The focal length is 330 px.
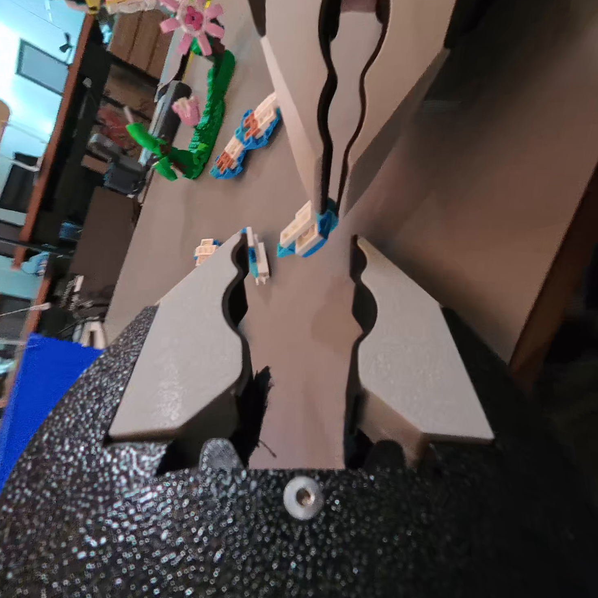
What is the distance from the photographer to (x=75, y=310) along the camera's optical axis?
654mm

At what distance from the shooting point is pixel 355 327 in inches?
5.96

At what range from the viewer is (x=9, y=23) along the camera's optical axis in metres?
2.631

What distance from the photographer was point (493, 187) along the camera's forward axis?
113 mm

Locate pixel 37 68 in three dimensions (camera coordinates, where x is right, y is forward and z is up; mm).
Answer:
(-1592, 1867, 1410)

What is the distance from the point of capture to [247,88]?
0.302 m

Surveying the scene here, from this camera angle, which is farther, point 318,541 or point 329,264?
point 329,264

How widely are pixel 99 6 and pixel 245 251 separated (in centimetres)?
32.7

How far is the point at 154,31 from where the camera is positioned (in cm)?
316.2

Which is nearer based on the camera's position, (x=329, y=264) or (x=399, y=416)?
(x=399, y=416)

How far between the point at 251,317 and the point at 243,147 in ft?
0.473

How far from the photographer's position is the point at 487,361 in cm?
7.9

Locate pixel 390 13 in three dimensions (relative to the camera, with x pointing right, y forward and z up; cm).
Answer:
(2.8, 9.3, 8.8)

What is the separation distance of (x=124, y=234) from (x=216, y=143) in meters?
0.392

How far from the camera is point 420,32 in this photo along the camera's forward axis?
0.093 meters

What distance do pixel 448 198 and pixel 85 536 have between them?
13.8 cm

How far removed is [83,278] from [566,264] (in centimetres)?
74.7

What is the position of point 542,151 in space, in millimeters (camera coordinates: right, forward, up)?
(80, 103, 49)

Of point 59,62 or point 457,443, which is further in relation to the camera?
point 59,62

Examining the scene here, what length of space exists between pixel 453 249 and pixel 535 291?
3.1cm

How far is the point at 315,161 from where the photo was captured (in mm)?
117

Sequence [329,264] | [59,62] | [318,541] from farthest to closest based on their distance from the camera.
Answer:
[59,62], [329,264], [318,541]

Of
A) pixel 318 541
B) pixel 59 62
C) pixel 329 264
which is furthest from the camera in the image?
pixel 59 62
